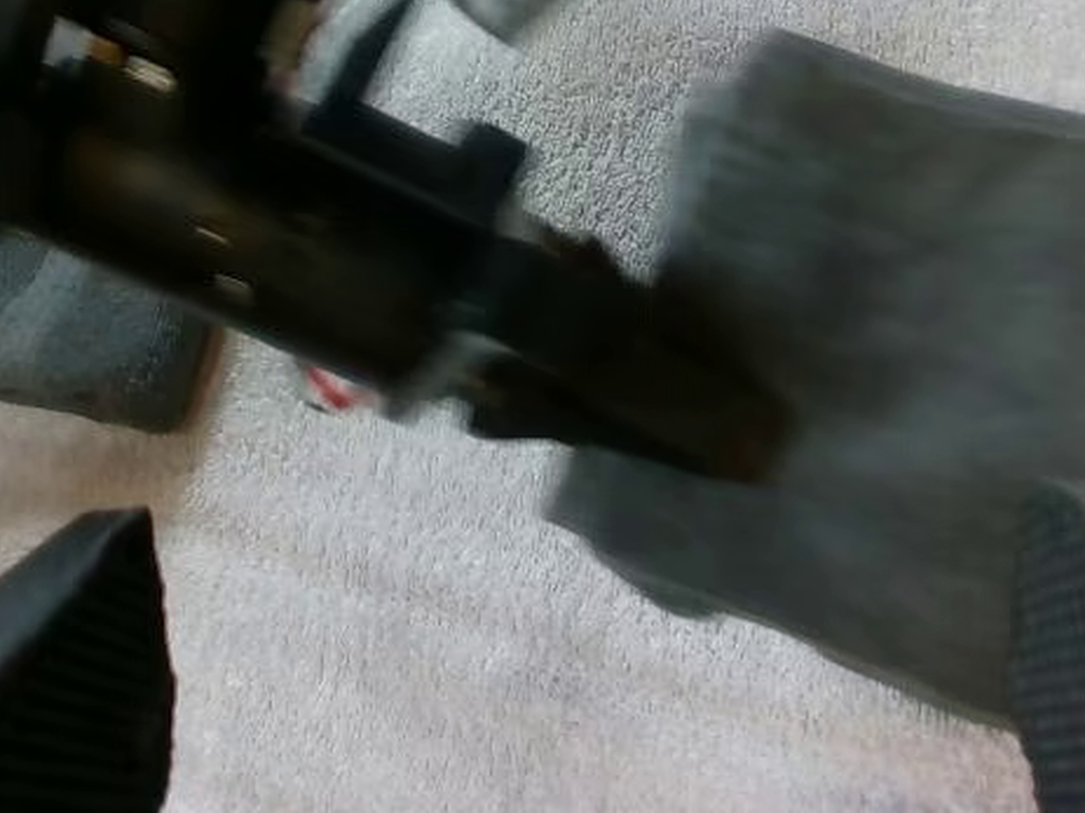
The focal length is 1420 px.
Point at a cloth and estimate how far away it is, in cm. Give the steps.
Location: (957, 272)
Endpoints: (804, 639), (996, 98)
Size in pixels = √((996 - 804)² + (639 - 98)²) = 574 px
Physical size ≈ 16.9 cm
Distance = focal length × physical size / size in pixels = 1420 × 16.9 / 574 = 41.8 cm
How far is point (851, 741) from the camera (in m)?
0.385
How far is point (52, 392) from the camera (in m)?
0.544
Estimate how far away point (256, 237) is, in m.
0.299
